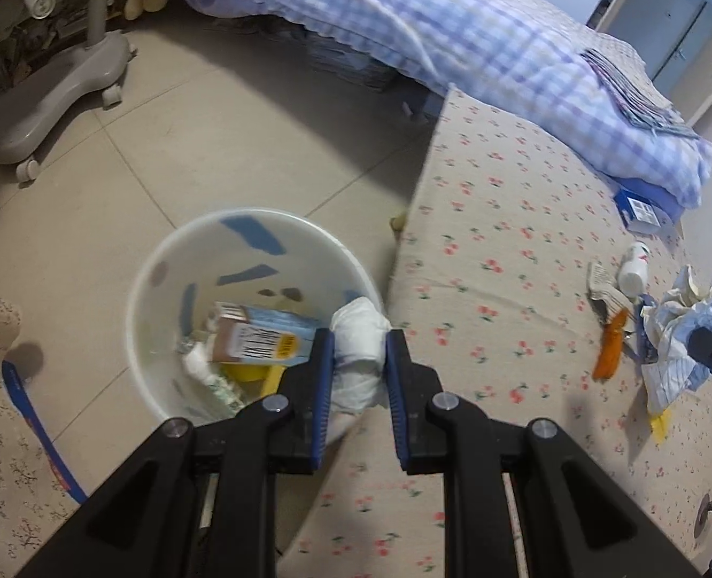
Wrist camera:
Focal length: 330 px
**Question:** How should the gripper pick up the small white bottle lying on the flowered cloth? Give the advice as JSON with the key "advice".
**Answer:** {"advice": "Close the jaws gently across the sides of the bottle so it doesn't roll away, then lift it straight up."}

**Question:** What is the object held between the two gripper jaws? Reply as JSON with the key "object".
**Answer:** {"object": "crumpled white tissue"}

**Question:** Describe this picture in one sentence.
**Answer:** A black two-jawed gripper holds something white and crumpled near a round bin with some rubbish in it, beside a flower-patterned cloth with scattered items and a bed with blue checked bedding.

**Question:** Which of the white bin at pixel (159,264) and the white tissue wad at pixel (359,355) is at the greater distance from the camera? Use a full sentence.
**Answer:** Between the white bin at pixel (159,264) and the white tissue wad at pixel (359,355), the object deeper in the scene is the white bin.

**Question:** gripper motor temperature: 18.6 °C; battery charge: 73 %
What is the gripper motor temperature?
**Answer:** 18.6 °C

